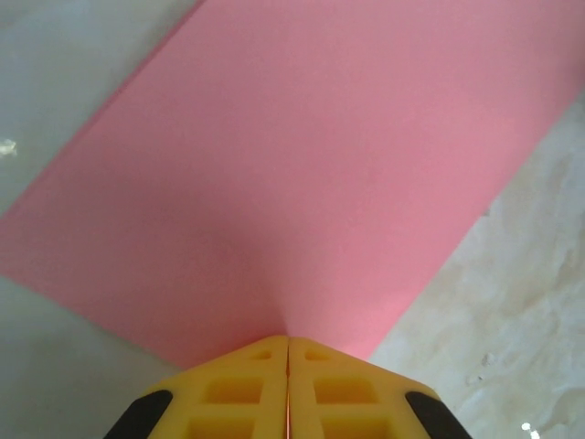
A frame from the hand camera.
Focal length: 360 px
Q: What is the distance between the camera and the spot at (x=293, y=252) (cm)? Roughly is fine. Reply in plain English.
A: From the lens, the spot at (x=293, y=252) is about 9 cm away.
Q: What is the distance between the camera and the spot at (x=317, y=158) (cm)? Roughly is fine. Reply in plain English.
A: The camera sees the spot at (x=317, y=158) at a depth of 9 cm.
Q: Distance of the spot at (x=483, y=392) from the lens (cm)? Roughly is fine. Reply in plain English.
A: The spot at (x=483, y=392) lies at roughly 16 cm from the camera.
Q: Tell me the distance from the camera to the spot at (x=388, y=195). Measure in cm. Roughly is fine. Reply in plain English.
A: Measured from the camera, the spot at (x=388, y=195) is 10 cm away.
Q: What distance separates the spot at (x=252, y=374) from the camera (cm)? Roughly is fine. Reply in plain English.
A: The distance from the camera to the spot at (x=252, y=374) comes out to 7 cm.
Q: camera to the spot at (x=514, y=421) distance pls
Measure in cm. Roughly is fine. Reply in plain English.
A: In camera coordinates, the spot at (x=514, y=421) has a depth of 18 cm.
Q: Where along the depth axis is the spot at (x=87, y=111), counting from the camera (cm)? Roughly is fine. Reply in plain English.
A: The range from the camera to the spot at (x=87, y=111) is 6 cm.
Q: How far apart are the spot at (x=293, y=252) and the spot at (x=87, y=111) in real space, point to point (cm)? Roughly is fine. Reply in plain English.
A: The spot at (x=293, y=252) and the spot at (x=87, y=111) sit about 5 cm from each other.
